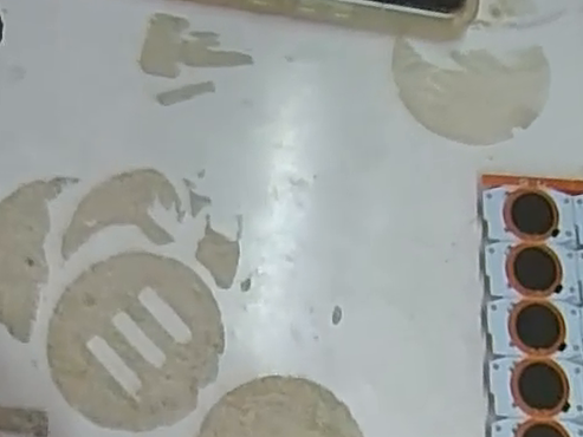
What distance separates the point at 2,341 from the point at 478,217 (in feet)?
0.524

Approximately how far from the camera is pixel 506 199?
0.851 feet

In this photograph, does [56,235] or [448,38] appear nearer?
[56,235]

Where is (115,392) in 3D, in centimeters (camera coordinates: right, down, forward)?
(-5.6, 5.5, 24.1)

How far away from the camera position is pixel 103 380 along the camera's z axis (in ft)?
0.791

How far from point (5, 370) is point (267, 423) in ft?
0.275

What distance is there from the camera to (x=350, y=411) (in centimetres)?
24.6

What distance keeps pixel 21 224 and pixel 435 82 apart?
5.93 inches

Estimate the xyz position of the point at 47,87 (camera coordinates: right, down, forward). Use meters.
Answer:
(-0.085, -0.045, 0.260)

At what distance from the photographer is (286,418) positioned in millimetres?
243

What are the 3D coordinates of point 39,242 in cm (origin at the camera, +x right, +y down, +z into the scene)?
(-8.3, 0.8, 24.8)

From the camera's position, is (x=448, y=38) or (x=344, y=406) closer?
(x=344, y=406)

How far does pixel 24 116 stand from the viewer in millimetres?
257

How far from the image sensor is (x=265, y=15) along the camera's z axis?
26.8 centimetres

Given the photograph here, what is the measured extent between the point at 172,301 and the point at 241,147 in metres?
0.057

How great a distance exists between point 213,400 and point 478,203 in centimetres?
10.8

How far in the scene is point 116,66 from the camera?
0.263 meters

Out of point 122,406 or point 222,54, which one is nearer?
point 122,406

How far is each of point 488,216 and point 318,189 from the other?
0.056 metres

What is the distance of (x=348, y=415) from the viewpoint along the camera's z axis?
0.804ft

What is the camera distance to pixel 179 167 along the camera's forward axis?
0.842ft
